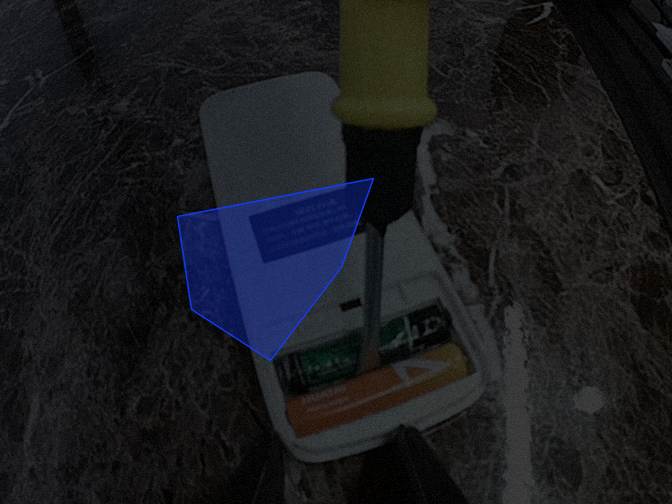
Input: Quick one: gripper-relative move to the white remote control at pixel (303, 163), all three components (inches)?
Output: 0.4 in to the left, then 1.9 in up, then 2.6 in forward.
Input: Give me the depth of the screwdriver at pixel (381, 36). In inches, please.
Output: 2.6 in.
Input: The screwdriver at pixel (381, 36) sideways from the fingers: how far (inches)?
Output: 0.2 in to the right.
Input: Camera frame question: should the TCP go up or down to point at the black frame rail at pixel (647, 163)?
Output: Up.
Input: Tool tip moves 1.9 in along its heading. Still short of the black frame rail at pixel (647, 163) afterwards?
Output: Yes.
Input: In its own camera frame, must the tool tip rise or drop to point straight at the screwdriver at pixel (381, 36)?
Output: Up.
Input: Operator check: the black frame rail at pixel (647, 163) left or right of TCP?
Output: Right.
